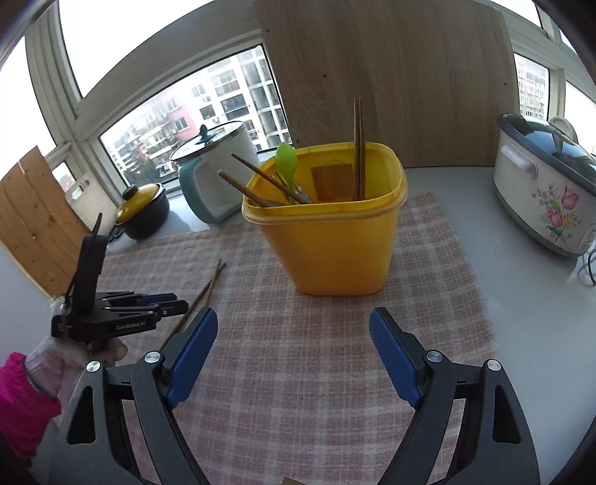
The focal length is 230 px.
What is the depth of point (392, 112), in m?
0.348
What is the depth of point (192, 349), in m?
0.083
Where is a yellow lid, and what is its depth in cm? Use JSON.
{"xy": [135, 202], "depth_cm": 45.0}
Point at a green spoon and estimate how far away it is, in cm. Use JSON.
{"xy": [285, 159], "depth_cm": 23.9}
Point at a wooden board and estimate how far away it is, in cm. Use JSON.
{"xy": [391, 75], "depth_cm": 30.1}
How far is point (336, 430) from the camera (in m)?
0.161
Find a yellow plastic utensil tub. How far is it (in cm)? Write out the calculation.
Location: (335, 246)
Edge pixels: (245, 218), (397, 218)
Size in the image = 397 − 245 = 152 px
Physical size ≈ 12.3 cm
Distance = focal length × physical size / size in the image = 230 × 12.3 / 152 = 18.6 cm
